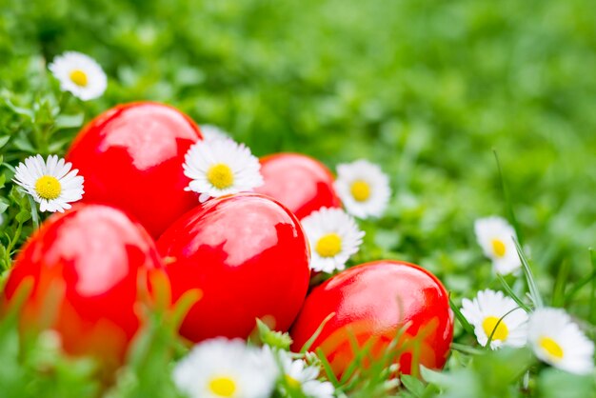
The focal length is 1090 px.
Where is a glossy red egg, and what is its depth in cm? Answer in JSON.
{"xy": [378, 315], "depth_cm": 32.1}
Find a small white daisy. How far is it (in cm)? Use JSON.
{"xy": [221, 169], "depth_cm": 34.4}
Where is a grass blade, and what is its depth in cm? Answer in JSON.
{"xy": [528, 276], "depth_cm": 33.8}
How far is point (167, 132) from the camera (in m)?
0.344
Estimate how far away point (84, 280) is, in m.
0.284
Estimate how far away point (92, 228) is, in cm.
29.2
